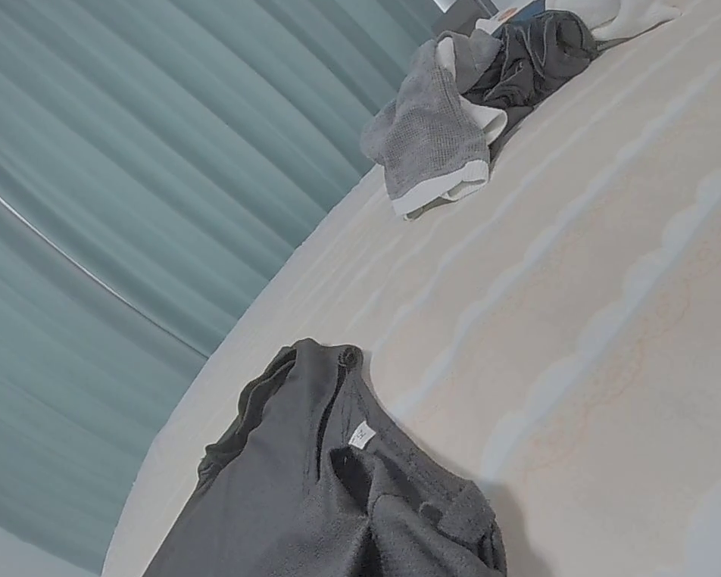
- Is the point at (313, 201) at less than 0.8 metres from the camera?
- no
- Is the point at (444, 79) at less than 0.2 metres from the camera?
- no
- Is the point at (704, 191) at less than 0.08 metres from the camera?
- no
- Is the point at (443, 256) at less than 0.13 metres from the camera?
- no
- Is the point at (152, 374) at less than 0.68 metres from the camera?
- no
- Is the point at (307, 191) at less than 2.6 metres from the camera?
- yes
